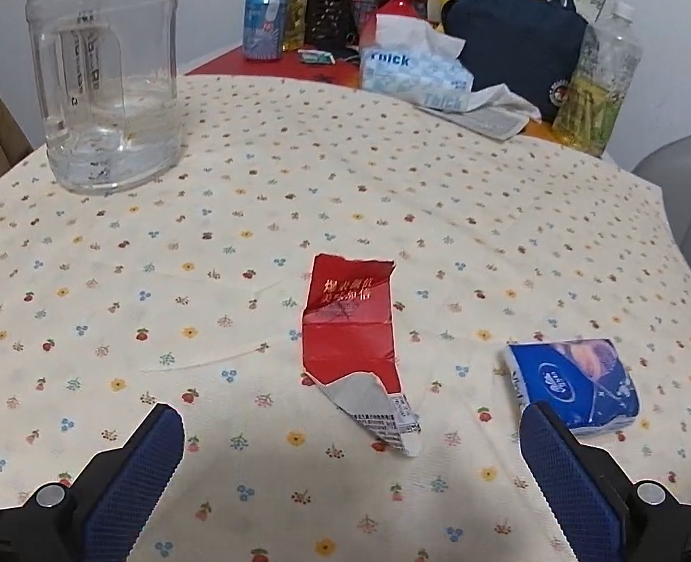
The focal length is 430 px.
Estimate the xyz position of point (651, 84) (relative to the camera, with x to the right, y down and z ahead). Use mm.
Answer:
(737, -479, 750)

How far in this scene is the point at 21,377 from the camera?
0.17m

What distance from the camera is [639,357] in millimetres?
239

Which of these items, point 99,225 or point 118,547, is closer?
point 118,547

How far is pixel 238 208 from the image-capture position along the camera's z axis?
0.29m

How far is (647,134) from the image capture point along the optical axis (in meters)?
0.83

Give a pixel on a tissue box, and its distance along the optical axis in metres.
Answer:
(414,72), 0.473 metres

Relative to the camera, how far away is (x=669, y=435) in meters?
0.19

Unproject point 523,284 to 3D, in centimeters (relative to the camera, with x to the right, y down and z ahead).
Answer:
(12.2, 0.2, 27.5)

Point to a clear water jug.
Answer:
(103,72)

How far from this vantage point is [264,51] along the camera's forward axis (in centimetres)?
58.1

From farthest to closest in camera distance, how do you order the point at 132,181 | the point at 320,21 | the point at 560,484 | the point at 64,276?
the point at 320,21 → the point at 132,181 → the point at 64,276 → the point at 560,484

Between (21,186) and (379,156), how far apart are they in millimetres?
329

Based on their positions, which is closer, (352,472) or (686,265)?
(352,472)

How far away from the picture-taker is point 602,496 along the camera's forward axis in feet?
0.21

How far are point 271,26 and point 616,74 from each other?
0.50 meters

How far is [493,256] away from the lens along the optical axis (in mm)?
289

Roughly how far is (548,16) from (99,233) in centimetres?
62.6

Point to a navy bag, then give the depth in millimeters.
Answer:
[516, 32], 504 millimeters

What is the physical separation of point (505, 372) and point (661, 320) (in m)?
0.18

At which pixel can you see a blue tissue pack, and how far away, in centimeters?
(575, 383), 19.4 centimeters

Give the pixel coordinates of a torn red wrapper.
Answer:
[352,332]
